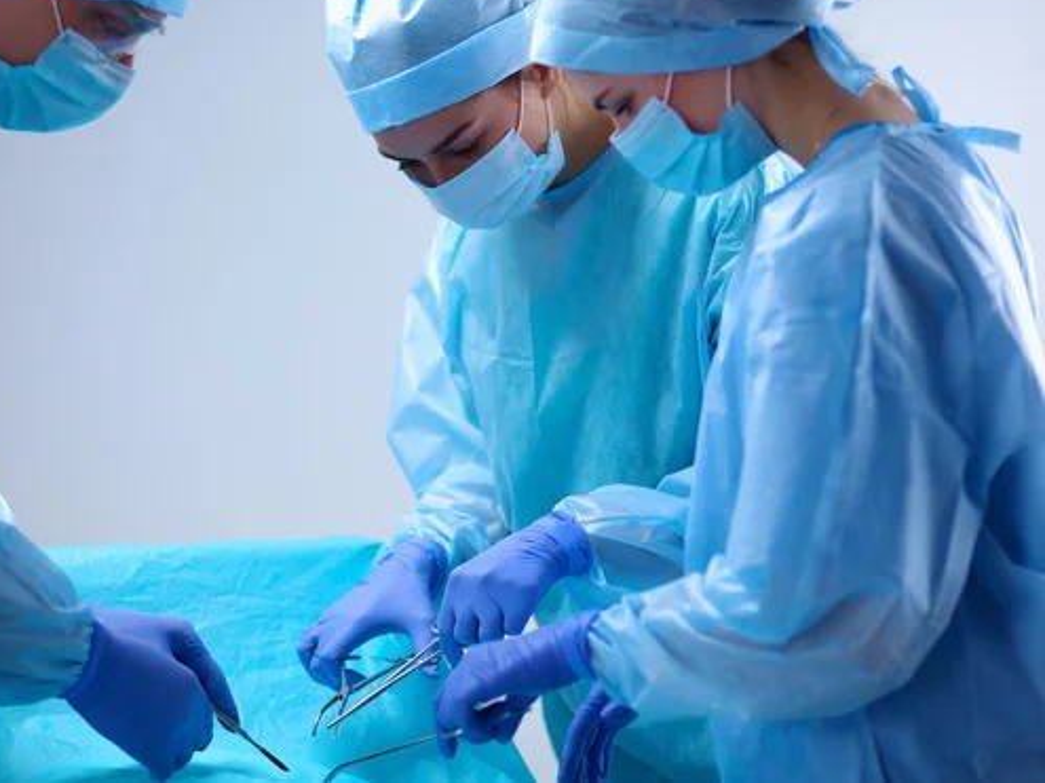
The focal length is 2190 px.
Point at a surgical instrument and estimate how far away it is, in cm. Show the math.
Position in the image: (393, 678)
Endpoints: (328, 727), (438, 646)
Span in the image = √((438 − 328)² + (727 − 646)²) = 137 px
True span ≈ 10.7 cm
Depth = focal length × true span / span in the image = 2190 × 10.7 / 137 = 171.0 cm
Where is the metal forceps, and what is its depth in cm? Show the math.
Position in the image: (374, 684)
Endpoints: (311, 731), (438, 646)
Span in the image = √((438 − 311)² + (731 − 646)²) = 153 px
True span ≈ 12.2 cm
Depth = focal length × true span / span in the image = 2190 × 12.2 / 153 = 174.6 cm
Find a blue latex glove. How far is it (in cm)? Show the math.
Position in the image: (509, 680)
Endpoints: (438, 731), (598, 613)
Span in the image = √((598 − 438)² + (731 − 613)²) = 199 px
True span ≈ 14.3 cm
Depth = focal length × true span / span in the image = 2190 × 14.3 / 199 = 157.4 cm
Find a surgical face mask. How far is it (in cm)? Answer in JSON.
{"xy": [45, 83], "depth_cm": 161.9}
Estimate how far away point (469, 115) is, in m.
1.785
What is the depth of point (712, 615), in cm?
142.4
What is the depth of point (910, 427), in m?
1.392
